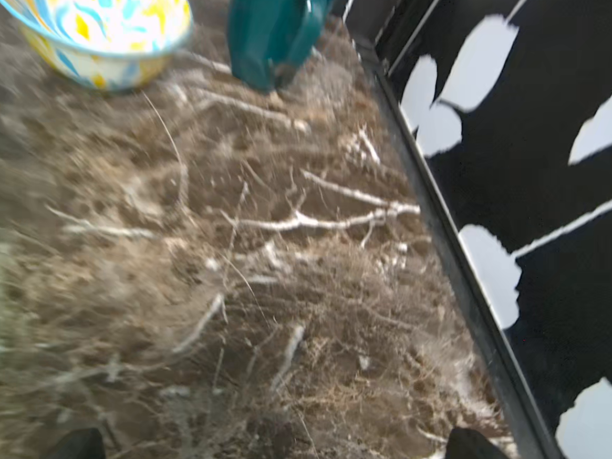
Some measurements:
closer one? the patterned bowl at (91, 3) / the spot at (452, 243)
the patterned bowl
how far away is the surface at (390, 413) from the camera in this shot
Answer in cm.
approx. 21.0 cm
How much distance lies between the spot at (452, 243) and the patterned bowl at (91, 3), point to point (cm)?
approx. 37.0 cm
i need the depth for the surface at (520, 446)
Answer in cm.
approx. 25.5 cm
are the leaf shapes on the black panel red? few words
No, they're white.
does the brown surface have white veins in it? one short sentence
Yes, white veins run across the brown surface.
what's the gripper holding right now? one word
Nothing
